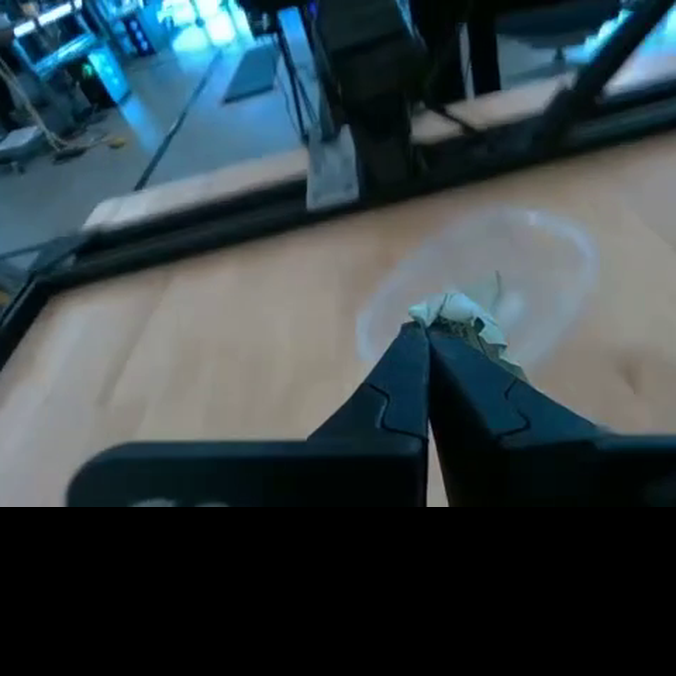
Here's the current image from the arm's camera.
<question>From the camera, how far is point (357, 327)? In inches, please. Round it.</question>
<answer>12 inches</answer>
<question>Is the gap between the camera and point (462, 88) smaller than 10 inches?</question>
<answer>nope</answer>
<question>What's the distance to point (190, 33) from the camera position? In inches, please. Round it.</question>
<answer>188 inches</answer>
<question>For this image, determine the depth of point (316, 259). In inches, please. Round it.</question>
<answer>15 inches</answer>
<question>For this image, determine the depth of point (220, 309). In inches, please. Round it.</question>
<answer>15 inches</answer>
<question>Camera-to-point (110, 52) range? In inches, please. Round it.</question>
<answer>163 inches</answer>
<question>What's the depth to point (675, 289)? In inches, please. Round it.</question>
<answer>10 inches</answer>
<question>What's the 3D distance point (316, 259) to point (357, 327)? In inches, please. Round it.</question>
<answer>4 inches</answer>
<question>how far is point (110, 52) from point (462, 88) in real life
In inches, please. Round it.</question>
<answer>175 inches</answer>
